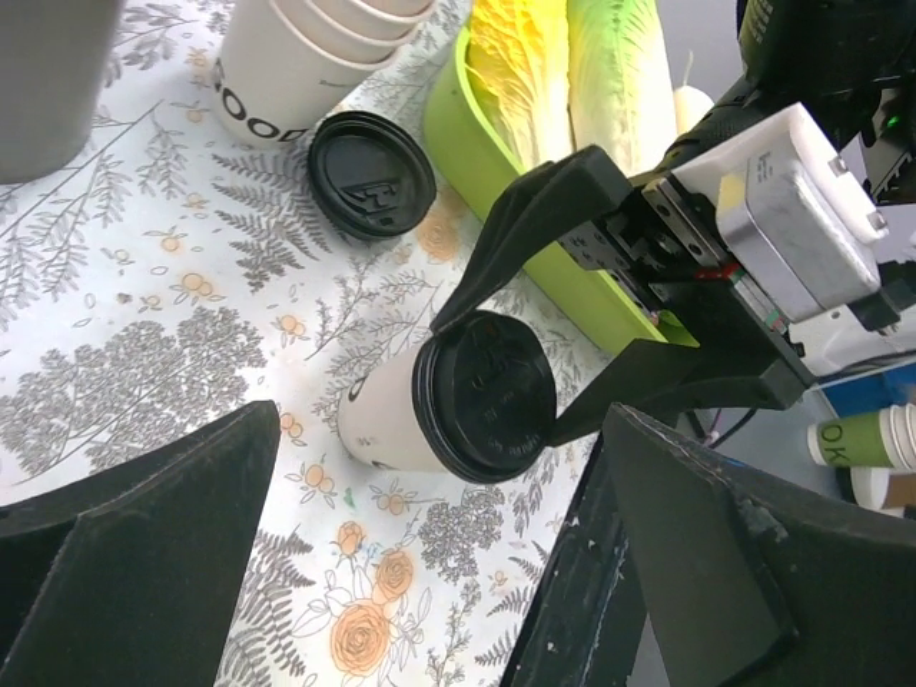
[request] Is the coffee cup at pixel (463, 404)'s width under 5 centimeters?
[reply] no
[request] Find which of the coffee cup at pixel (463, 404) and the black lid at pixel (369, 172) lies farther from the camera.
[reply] the black lid
